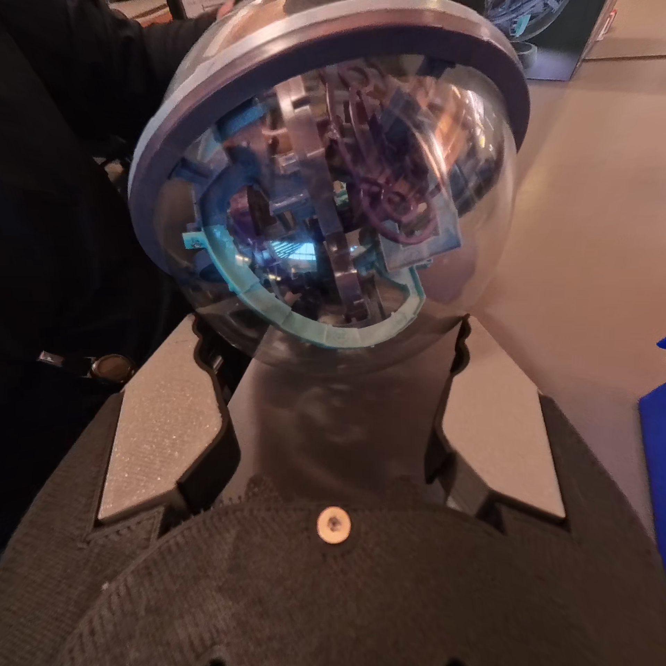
(1) Say the depth of the spot at (579, 420).
Solution: approximately 15.4 cm
(2) Which has the lower depth value, the spot at (490, 128) or the spot at (56, 50)?
Solution: the spot at (490, 128)
(3) Not the pixel distance, the real one: how far is the spot at (333, 188) from the spot at (104, 292)?
Solution: approximately 27.2 cm
